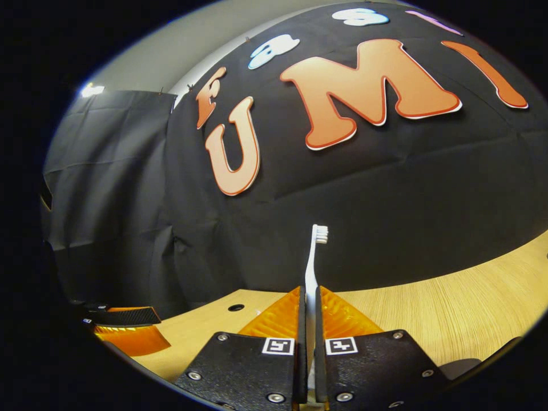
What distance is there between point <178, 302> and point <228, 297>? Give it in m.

Somewhere around 0.353 m.

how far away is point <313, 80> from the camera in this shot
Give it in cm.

Point <313, 80> sits about 35.0 cm away.

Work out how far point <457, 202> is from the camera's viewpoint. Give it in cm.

It's about 21.1 cm away.

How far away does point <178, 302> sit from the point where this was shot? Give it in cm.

Point <178, 302> sits about 70.2 cm away.

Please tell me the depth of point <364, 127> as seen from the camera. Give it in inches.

The camera is 12.2 in from point <364, 127>.

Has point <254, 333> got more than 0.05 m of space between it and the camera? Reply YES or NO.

YES

